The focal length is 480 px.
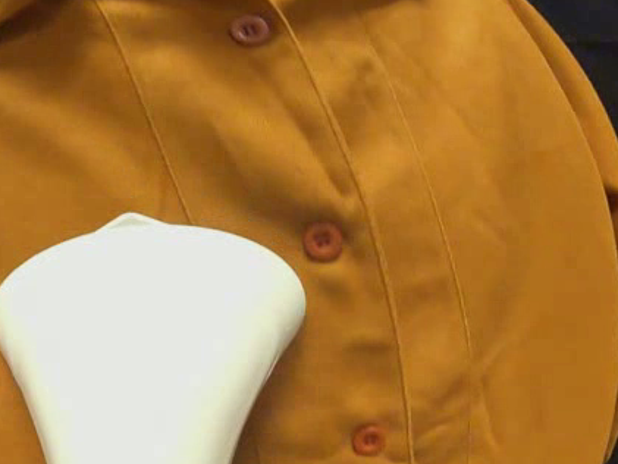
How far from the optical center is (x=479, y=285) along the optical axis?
0.734ft

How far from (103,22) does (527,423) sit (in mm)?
307

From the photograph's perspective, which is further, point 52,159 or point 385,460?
point 385,460

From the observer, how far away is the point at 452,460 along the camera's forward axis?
0.224 meters

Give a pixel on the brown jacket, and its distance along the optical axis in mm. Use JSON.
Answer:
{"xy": [439, 240], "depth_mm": 217}

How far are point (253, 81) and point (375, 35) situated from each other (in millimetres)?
70

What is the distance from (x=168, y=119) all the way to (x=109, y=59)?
0.039 metres

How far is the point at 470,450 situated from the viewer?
22.8 cm

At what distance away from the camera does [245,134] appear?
192mm

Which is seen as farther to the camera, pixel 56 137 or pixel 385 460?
pixel 385 460

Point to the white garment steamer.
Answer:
(144, 386)

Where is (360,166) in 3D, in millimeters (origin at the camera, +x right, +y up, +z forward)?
(23, 33, 207)

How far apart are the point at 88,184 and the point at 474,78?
0.191 m

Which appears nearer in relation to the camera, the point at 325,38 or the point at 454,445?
the point at 325,38

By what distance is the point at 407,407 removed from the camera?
0.216m

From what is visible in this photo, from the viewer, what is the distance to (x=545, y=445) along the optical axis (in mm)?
243

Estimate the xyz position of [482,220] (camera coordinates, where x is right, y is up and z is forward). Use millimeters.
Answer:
(84, 10, 223)

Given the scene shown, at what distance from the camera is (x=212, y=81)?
0.614 ft

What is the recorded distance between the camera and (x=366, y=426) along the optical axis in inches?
8.31
